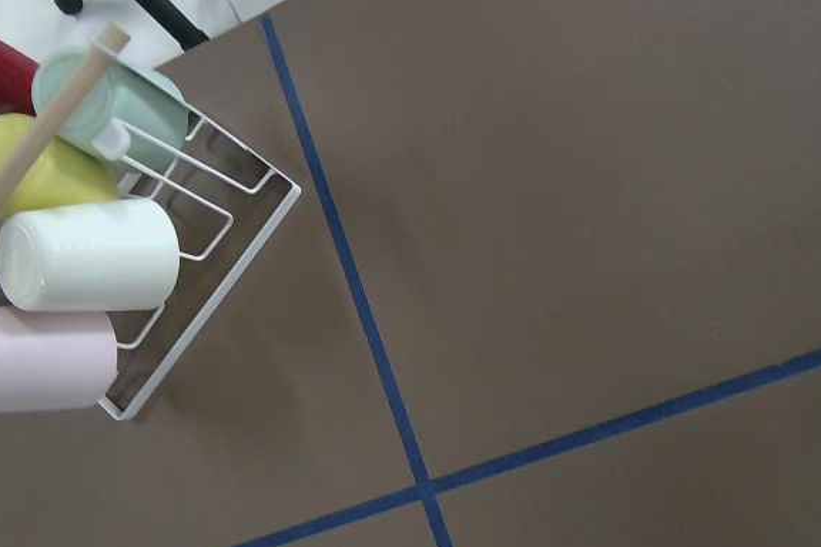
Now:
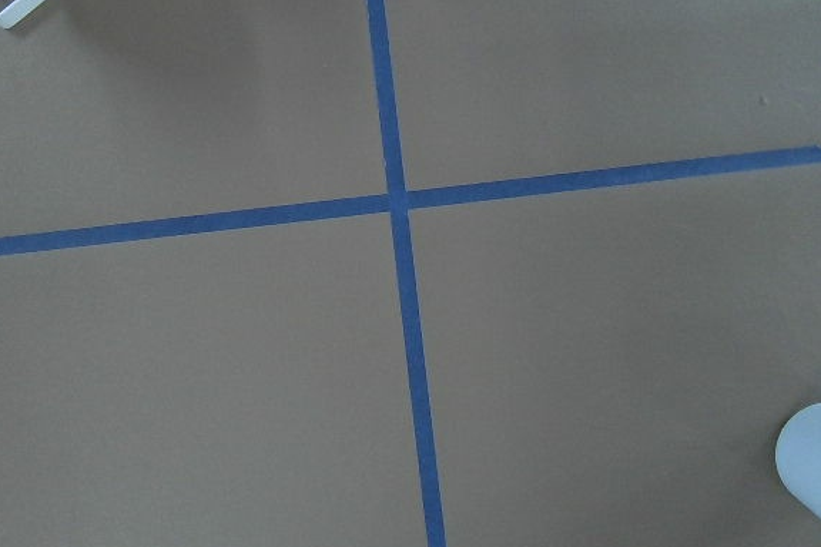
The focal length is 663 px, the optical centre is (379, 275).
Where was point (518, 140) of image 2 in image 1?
[509, 418]
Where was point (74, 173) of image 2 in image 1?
[189, 515]
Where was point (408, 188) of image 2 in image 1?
[431, 477]
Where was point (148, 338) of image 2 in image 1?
out of view
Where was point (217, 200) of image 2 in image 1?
[290, 516]
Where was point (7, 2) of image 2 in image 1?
[129, 400]
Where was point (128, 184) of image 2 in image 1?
[226, 516]
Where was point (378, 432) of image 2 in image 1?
out of view
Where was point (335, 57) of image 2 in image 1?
[353, 385]
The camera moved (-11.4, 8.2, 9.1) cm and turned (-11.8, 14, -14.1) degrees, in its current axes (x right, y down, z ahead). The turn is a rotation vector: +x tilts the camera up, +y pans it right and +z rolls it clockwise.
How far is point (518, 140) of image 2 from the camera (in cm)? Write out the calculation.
Match in image 1: (509, 418)
Lens distortion: small
Corrected for the turn = (509, 418) rotated by (11.8, -14, 14.1) degrees = (324, 286)
Parallax in x = 324 - 518 = -194 px
Pixels from centre = 324 - 379 = -55 px
Depth = (focal length × move right - pixels from centre × move ahead) / parallax = (663 × (-11.4) - (-55) × 9.1) / (-194) = (-7558.2 - (-500.5)) / (-194) = -7057.7 / (-194) = 36.4 cm
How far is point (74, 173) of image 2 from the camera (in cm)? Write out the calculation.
Match in image 1: (189, 515)
Lens distortion: small
Corrected for the turn = (189, 515) rotated by (11.8, -14, 14.1) degrees = (-30, 312)
Parallax in y = 312 - 173 = 139 px
Pixels from centre = 312 - 275 = 37 px
Depth = (focal length × move down - pixels from centre × move ahead) / parallax = (663 × 8.2 - 37 × 9.1) / 139 = (5436.6 - 336.7) / 139 = 5099.9 / 139 = 36.7 cm
